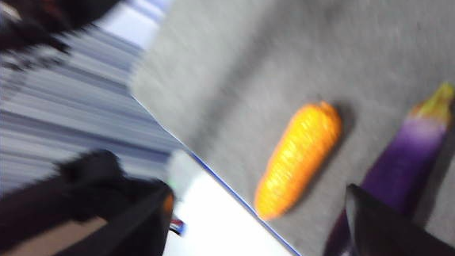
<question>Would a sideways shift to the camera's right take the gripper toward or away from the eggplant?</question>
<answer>Toward.</answer>
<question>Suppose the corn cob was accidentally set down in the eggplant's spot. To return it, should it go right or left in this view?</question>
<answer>Left.</answer>
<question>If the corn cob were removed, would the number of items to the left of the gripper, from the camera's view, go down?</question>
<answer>No.</answer>
